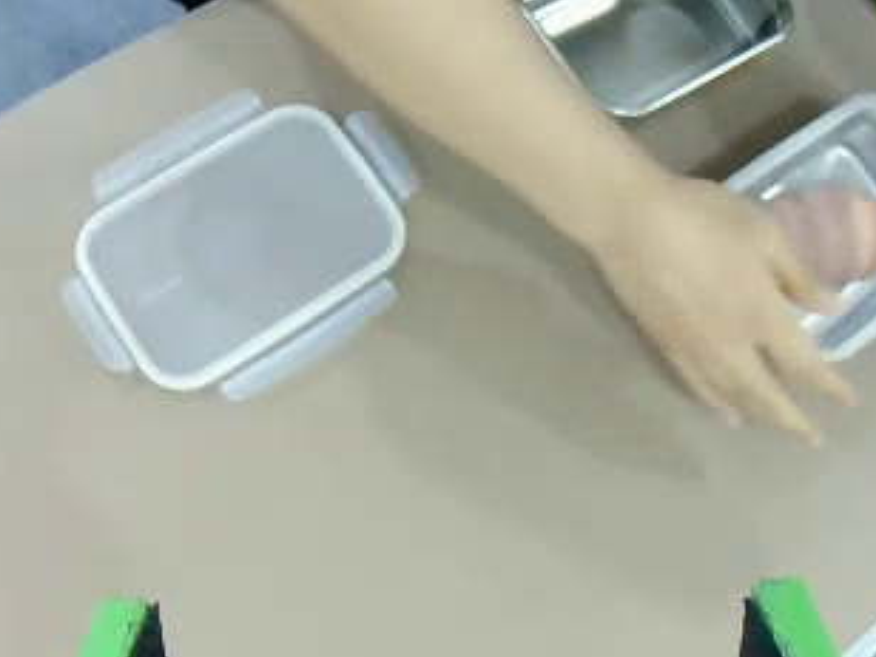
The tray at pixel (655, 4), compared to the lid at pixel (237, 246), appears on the right side in the image.
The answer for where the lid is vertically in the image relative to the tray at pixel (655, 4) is down.
